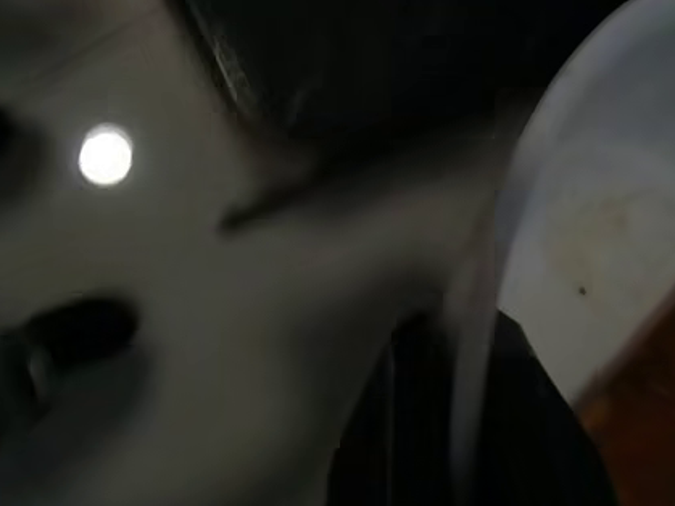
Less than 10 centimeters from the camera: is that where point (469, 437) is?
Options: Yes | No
Yes
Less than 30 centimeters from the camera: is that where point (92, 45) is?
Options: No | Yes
No
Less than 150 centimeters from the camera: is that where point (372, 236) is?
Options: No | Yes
Yes
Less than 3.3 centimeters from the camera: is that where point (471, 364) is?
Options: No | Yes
No
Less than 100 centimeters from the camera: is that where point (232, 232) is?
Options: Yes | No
Yes
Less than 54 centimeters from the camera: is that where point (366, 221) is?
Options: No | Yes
No
